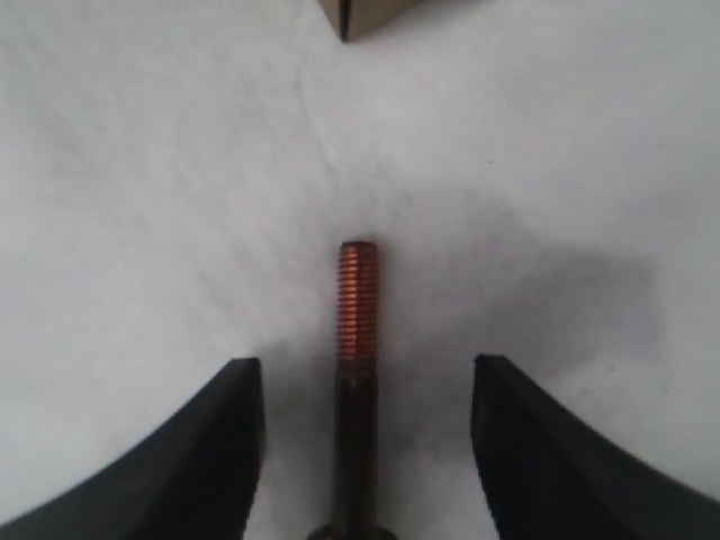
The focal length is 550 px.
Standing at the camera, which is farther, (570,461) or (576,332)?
(576,332)

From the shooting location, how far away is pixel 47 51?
0.137 m

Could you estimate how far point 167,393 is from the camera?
0.139 meters

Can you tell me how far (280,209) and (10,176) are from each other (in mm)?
66

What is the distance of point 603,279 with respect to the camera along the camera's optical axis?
0.144 metres

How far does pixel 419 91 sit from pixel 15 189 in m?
0.102

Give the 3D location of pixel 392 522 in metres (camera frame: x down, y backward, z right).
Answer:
(0.070, -0.141, 0.008)

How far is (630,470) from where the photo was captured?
0.244 ft

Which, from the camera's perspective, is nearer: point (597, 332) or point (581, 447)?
point (581, 447)

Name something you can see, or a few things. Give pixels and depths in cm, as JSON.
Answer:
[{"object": "bolt", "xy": [358, 326], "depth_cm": 13.1}]

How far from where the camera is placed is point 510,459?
9.5cm

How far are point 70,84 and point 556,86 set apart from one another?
0.121 metres

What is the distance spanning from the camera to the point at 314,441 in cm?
14.1

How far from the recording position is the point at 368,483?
0.131 metres

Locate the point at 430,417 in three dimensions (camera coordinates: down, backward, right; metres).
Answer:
(0.044, -0.142, 0.018)

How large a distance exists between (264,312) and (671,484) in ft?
0.311

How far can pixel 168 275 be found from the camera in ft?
0.455

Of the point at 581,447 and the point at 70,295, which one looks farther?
the point at 70,295
